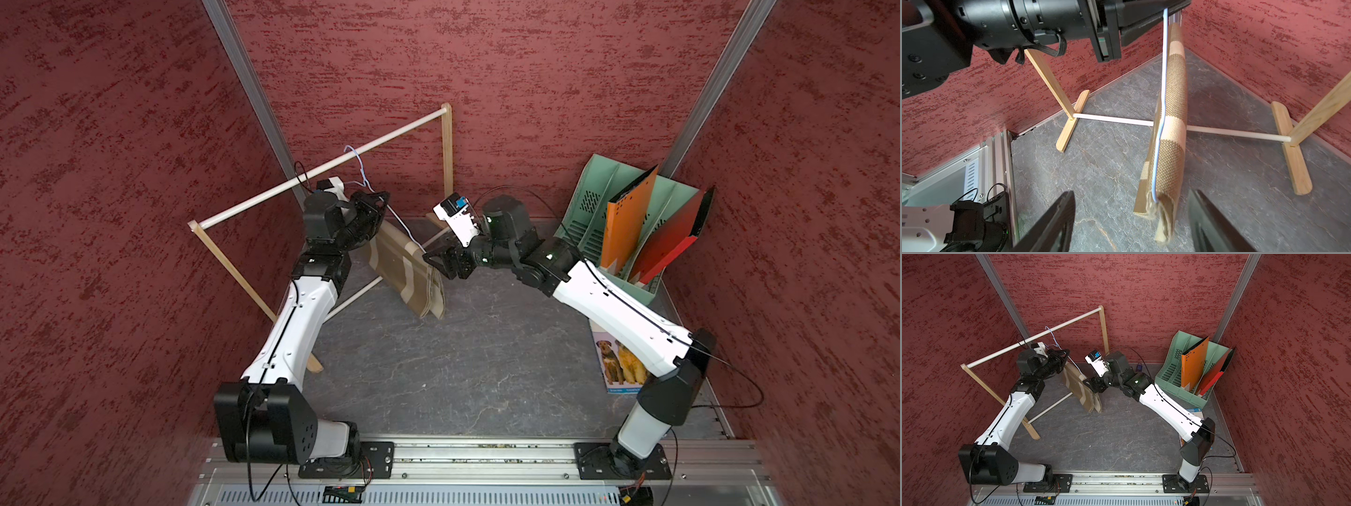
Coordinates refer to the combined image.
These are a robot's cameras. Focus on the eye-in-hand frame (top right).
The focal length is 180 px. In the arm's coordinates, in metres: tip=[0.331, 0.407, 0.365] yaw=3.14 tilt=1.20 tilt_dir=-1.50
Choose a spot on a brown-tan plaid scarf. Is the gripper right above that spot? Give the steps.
Brown-tan plaid scarf: at (1173, 99)
Spot straight below the gripper: (1158, 251)
Error right in the picture ≈ 0.043 m
Error up in the picture ≈ 0.113 m
Picture right, in the arm's axes = (cos(yaw), sin(yaw)) = (cos(3.14), sin(3.14)) = (-1.000, 0.002)
Picture up, in the arm's axes = (-sin(yaw), cos(yaw)) = (-0.002, -1.000)
Move = error right * picture right + error up * picture up = 0.043 * (-1.000, 0.002) + 0.113 * (-0.002, -1.000) = (-0.043, -0.113) m
Goal = tip + move = (0.331, 0.407) + (-0.043, -0.113) = (0.288, 0.294) m
Length of the move = sqrt((-0.043)^2 + (-0.113)^2) = 0.121 m
Lined up (within 0.02 m)? 0.121 >= 0.02, so no
